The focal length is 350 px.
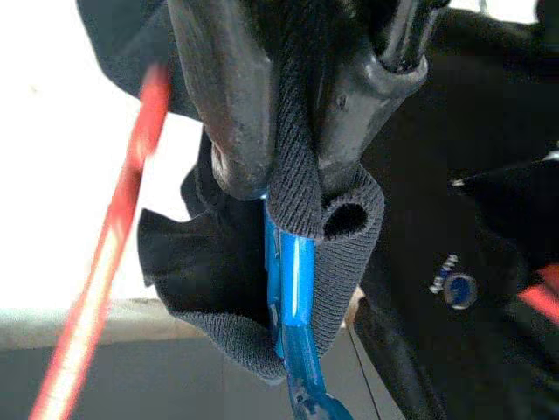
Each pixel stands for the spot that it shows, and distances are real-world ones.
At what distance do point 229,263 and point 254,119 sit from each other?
0.330ft

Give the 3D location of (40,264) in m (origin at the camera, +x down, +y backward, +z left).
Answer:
(0.137, -0.930, 0.642)

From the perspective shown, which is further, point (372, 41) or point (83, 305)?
point (83, 305)

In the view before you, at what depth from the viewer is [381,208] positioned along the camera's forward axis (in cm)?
8.0

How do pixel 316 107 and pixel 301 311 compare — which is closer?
pixel 316 107

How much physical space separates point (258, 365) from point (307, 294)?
0.048 meters

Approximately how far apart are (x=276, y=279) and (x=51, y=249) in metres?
0.988

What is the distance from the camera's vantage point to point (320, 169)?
70 millimetres

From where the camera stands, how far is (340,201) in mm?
75

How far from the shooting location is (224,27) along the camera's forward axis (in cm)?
5.2

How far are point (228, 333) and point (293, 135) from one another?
0.091 m

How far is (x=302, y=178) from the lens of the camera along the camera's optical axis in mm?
69

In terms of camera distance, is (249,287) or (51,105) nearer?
(249,287)

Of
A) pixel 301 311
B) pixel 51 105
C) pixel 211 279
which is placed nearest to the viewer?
pixel 301 311

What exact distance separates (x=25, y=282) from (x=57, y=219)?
0.815 feet

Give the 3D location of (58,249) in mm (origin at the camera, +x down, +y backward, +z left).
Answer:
(94, -912, 583)

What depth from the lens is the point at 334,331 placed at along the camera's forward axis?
120 millimetres

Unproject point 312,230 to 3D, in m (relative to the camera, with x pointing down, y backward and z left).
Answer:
(0.003, -0.070, -0.007)

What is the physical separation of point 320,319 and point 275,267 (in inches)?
0.93

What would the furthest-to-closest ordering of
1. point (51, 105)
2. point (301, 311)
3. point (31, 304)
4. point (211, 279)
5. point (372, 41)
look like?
point (31, 304) → point (51, 105) → point (211, 279) → point (301, 311) → point (372, 41)

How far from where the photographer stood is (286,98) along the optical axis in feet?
0.224

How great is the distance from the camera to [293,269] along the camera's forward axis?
0.094 metres

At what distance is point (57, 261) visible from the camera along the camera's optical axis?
0.932 meters
